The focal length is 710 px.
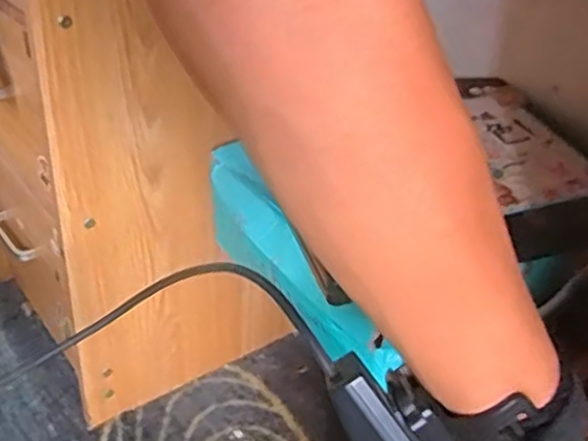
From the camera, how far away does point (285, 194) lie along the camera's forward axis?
0.233 m

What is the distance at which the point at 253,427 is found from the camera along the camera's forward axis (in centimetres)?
79.9

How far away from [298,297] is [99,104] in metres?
0.238

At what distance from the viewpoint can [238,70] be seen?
20.4cm

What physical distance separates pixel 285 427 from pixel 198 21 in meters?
0.668

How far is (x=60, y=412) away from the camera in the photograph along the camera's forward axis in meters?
0.804

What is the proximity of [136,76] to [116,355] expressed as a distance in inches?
12.42

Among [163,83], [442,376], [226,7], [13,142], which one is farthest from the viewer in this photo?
[13,142]

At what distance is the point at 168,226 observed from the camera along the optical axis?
0.718 m

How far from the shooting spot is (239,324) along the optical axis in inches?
33.75

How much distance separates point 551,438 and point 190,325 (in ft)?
1.958

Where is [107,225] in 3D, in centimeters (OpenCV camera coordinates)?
(-18.0, 0.4, 67.4)

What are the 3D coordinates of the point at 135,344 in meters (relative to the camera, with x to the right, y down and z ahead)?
(-0.174, 0.134, 0.774)

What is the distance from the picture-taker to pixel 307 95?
204 mm

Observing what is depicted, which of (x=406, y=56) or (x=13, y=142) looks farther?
(x=13, y=142)

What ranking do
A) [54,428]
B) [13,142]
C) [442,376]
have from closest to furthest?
[442,376] < [13,142] < [54,428]

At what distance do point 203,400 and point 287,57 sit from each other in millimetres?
687

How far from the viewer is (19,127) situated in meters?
0.677

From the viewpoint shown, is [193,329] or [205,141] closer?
[205,141]

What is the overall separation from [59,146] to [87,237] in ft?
0.337

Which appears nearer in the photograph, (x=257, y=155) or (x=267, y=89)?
(x=267, y=89)

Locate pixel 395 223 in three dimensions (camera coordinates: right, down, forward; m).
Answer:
(0.032, 0.001, 0.224)

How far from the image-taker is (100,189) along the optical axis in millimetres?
649
